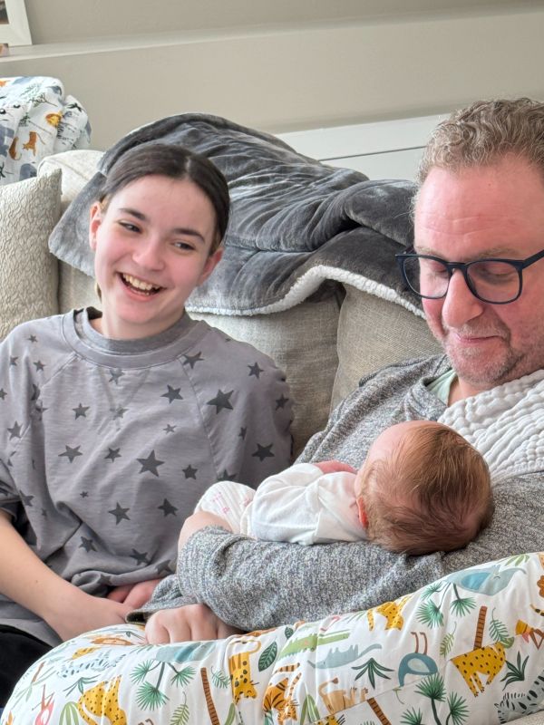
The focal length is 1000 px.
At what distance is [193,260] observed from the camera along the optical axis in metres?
1.70

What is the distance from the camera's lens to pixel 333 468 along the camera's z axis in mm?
1341

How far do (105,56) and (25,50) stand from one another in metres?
0.33

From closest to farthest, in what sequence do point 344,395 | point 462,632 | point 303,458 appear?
point 462,632
point 303,458
point 344,395

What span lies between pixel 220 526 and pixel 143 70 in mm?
2864

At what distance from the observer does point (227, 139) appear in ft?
8.04

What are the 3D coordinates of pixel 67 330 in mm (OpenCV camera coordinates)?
(-365, -57, 1779)

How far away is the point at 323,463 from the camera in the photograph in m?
1.35

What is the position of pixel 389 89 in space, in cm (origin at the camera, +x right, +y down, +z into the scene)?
(49, -113, 413)

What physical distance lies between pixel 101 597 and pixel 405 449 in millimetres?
672

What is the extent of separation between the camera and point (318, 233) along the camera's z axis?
1.92 m

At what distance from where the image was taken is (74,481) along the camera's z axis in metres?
1.63

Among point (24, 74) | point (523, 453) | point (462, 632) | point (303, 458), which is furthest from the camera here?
point (24, 74)

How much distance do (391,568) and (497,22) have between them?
3.64m

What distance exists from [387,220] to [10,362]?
710 mm

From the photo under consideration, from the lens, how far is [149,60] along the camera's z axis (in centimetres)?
380

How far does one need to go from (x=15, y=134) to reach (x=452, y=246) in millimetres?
2152

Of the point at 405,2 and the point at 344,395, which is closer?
the point at 344,395

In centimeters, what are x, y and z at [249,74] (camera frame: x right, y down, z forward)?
(-9, -114, 393)

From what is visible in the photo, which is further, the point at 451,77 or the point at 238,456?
the point at 451,77

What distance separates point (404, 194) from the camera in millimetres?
1783

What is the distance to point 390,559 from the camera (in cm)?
108

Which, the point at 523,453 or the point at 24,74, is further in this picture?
the point at 24,74
